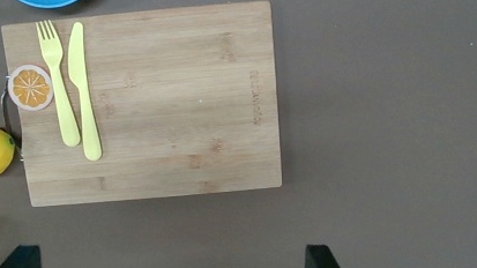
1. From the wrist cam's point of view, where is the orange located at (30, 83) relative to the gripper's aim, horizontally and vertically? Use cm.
left: 20.4 centimeters / up: 3.0 centimeters
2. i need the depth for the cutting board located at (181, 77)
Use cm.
55.7 centimeters
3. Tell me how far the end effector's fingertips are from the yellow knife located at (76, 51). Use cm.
42.4 centimeters
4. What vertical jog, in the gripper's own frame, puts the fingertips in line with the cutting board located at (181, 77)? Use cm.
up: 3.7 centimeters
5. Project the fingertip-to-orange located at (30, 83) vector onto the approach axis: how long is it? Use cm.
39.5 centimeters
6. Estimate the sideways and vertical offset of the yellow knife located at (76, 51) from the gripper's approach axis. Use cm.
left: 14.4 centimeters / up: 7.0 centimeters
